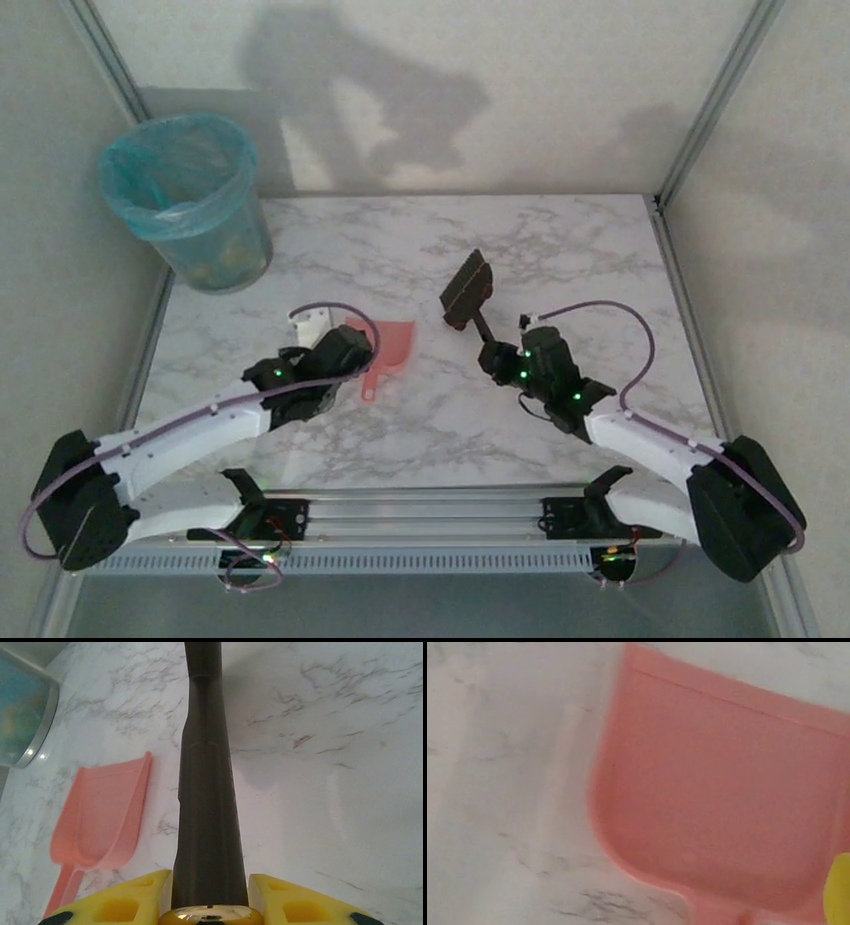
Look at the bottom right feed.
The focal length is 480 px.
Is the dustpan near (732, 788) less than 20 cm from where the fingers end? Answer yes or no.
Answer:
yes
